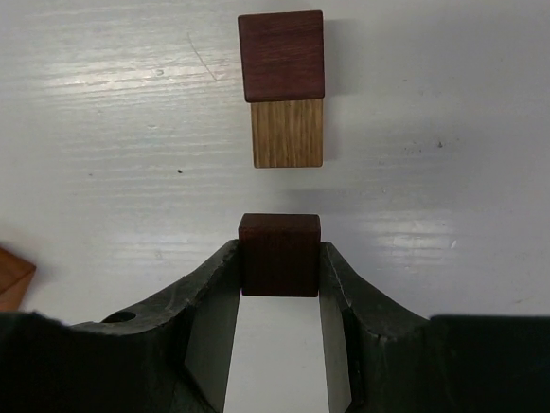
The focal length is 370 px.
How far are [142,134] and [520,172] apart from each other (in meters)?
0.18

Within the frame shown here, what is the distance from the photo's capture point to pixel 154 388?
0.06m

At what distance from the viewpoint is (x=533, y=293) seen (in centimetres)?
18.6

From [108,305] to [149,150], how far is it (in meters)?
0.09

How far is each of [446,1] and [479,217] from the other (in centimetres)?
9.8

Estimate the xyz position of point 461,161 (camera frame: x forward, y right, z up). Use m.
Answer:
(0.167, 0.086, 0.021)

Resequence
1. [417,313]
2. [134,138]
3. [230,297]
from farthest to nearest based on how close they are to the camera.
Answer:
[417,313]
[134,138]
[230,297]

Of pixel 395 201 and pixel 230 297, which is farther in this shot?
pixel 395 201

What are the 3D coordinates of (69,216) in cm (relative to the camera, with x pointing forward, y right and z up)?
(19.1, -10.3, -0.5)

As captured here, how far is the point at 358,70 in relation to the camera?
157mm

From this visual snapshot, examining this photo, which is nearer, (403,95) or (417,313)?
(403,95)

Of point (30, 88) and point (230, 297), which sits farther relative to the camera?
point (30, 88)

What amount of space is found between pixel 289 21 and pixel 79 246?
152 mm

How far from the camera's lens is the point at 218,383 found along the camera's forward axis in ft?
0.34

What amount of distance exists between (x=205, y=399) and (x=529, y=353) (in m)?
0.08

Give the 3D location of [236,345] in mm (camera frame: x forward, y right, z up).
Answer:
(211, -22, -78)

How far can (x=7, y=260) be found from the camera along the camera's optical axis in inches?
7.71

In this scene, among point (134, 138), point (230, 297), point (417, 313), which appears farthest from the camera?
point (417, 313)

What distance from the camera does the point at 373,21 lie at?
0.493ft

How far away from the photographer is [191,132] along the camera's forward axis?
17.2cm

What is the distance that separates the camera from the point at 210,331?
0.308 feet

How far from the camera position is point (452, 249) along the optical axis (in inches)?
7.14

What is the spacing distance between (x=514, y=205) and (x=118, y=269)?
20.2 centimetres
